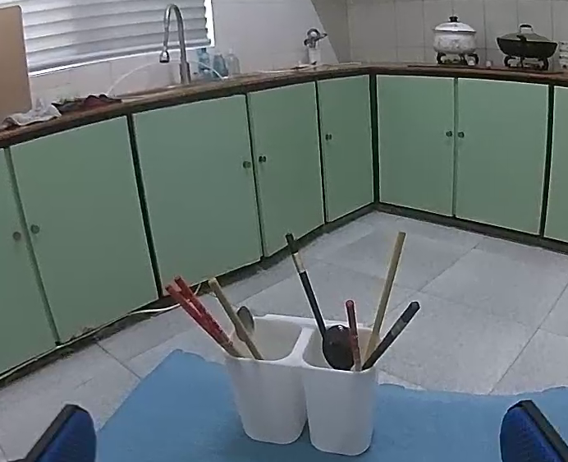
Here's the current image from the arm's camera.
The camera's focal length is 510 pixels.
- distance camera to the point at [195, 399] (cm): 60
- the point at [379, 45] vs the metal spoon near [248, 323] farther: point at [379, 45]
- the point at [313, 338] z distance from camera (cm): 50
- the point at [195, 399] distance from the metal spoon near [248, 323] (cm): 16
